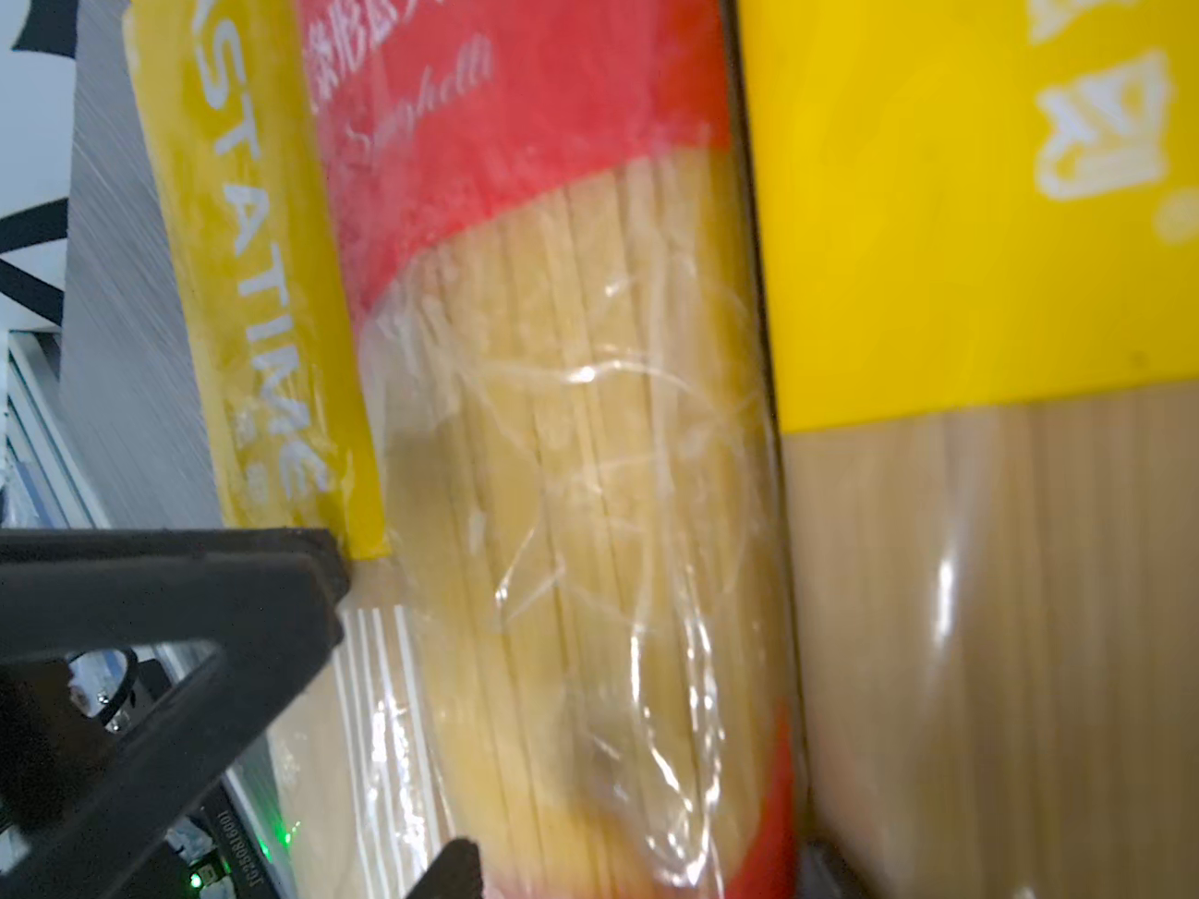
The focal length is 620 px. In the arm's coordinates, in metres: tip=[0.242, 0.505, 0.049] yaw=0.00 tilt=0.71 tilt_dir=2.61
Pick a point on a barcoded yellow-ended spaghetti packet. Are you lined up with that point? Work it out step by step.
Barcoded yellow-ended spaghetti packet: pixel (212, 42)
Where the gripper would land if lowered straight down: (634, 872)
Offset right in the picture ~ -0.113 m
Offset up in the picture ~ 0.143 m
Picture right, in the arm's axes = (cos(yaw), sin(yaw)) = (cos(0.00), sin(0.00)) = (1.000, 0.000)
Picture up, in the arm's axes = (-sin(yaw), cos(yaw)) = (0.000, 1.000)
Move = offset right * picture right + offset up * picture up = -0.113 * (1.000, 0.000) + 0.143 * (0.000, 1.000) = (-0.113, 0.143) m
New position = tip + move = (0.242, 0.505) + (-0.113, 0.143) = (0.129, 0.648) m
Distance to move = sqrt((-0.113)**2 + 0.143**2) = 0.182 m
Lined up (within 0.02 m)? 0.182 >= 0.02, so no
